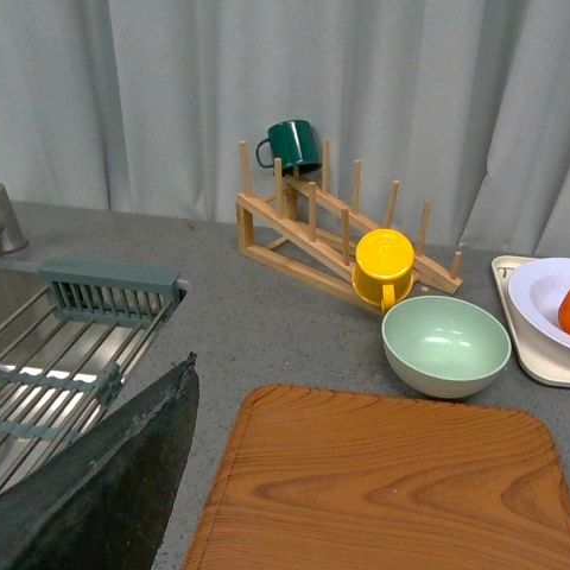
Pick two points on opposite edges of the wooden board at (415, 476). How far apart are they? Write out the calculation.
Actual size ≈ 31.0 cm
Edges: (215, 476), (564, 476)
Size in the image = 564 - 215 = 349 px
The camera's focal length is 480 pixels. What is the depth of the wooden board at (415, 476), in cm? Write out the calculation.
Distance from the camera = focal length * actual size / size in the image = 480 * 31.0 / 349 = 42.6 cm
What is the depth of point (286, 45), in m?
0.670
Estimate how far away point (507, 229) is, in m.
0.769
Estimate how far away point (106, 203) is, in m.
0.844
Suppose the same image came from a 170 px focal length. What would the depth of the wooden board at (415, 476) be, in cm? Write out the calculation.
Distance from the camera = focal length * actual size / size in the image = 170 * 31.0 / 349 = 15.1 cm
